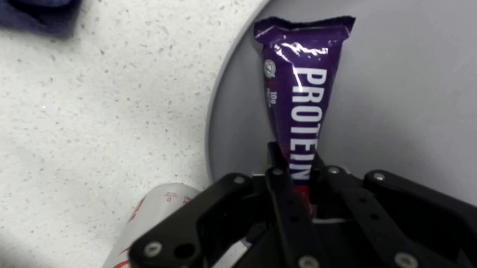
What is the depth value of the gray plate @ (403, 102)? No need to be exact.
That's 17 cm.
